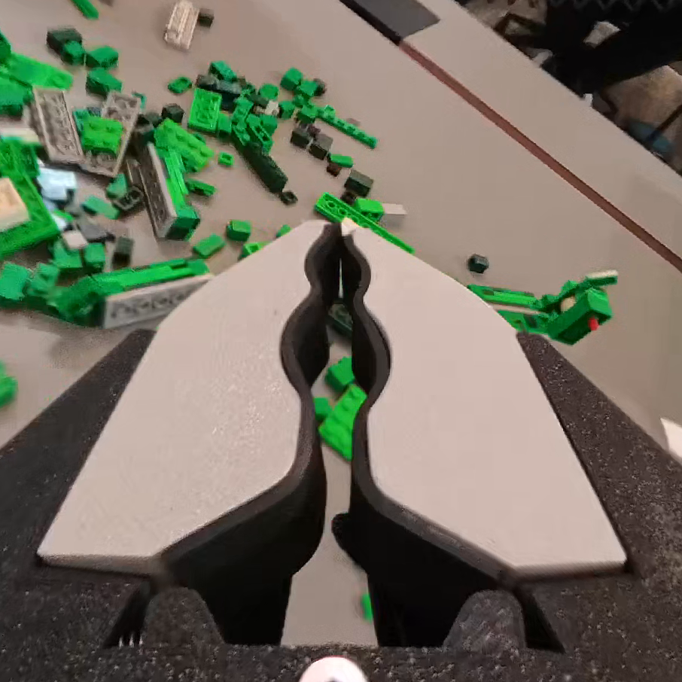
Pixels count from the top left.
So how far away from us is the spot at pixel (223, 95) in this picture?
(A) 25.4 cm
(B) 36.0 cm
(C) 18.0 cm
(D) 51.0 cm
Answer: B
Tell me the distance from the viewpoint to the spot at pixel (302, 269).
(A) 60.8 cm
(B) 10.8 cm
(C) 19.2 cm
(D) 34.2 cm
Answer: B
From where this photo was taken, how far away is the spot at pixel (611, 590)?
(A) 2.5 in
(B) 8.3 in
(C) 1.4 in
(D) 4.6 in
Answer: A
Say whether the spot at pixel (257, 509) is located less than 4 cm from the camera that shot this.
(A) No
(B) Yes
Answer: A
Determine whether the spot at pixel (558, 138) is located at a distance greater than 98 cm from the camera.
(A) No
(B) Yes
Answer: A
